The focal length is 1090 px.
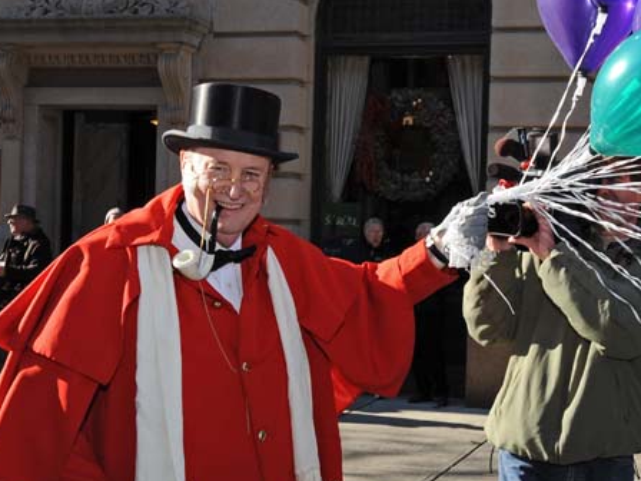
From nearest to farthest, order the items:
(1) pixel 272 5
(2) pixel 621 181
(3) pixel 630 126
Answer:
1. (3) pixel 630 126
2. (2) pixel 621 181
3. (1) pixel 272 5

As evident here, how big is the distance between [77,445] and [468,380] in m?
8.16

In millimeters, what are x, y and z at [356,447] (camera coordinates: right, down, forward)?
(290, 1632, 8625)

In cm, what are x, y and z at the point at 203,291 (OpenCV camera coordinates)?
(-33, 14, 309)

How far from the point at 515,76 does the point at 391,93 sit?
1601 mm

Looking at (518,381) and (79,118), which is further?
(79,118)

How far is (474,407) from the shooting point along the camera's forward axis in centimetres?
1068

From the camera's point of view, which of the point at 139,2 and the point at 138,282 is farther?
the point at 139,2

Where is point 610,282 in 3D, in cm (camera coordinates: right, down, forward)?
(96, 14, 356)

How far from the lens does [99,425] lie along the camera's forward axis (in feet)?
9.88

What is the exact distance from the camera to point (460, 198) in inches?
467

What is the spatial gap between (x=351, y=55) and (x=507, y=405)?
8604 millimetres

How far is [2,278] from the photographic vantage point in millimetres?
11104

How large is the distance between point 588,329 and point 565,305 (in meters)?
0.11

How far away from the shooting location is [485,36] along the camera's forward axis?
11.3 metres

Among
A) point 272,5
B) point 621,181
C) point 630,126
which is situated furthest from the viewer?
point 272,5

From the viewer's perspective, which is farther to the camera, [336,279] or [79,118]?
[79,118]

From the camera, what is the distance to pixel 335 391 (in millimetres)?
3492

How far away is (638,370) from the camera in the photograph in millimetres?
3711

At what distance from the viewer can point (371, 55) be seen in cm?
1189

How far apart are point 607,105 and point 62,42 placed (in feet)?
33.5

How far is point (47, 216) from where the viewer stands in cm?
1309

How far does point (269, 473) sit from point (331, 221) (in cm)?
901
